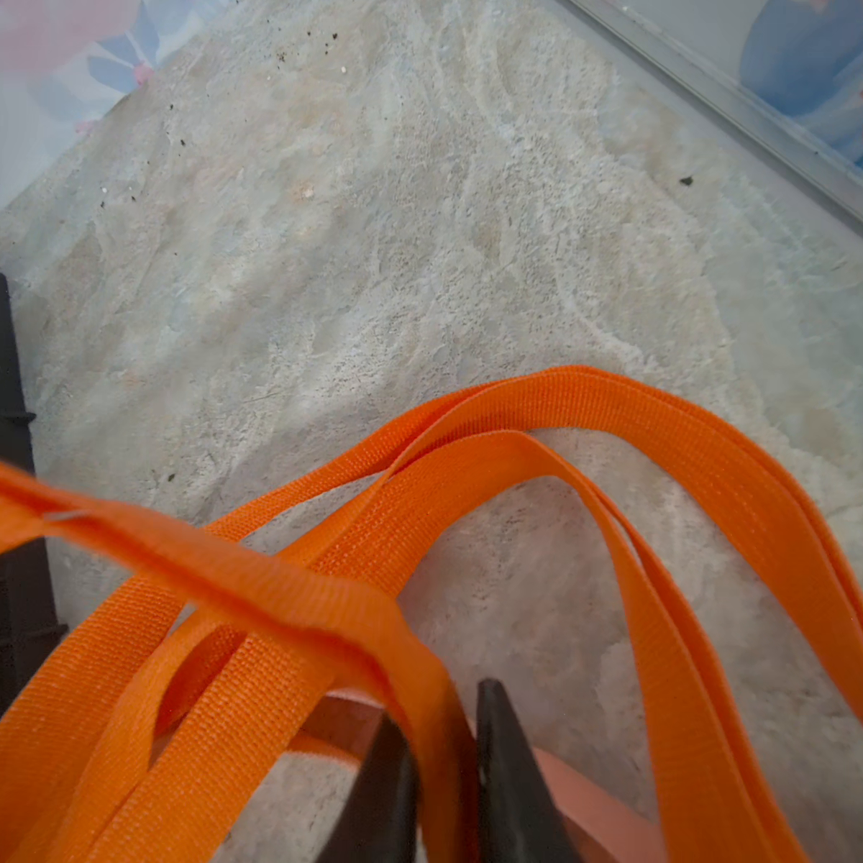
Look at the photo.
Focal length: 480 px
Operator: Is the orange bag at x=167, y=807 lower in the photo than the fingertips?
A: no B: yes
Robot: B: yes
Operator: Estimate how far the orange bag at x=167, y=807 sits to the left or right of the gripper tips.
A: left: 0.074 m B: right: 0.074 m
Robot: A: left: 0.074 m
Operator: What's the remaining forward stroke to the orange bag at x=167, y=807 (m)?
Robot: 0.007 m
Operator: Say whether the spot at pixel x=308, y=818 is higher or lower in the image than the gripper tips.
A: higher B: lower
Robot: B: lower
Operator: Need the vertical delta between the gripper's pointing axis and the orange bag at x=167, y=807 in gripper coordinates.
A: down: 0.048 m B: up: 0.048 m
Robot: A: down: 0.048 m
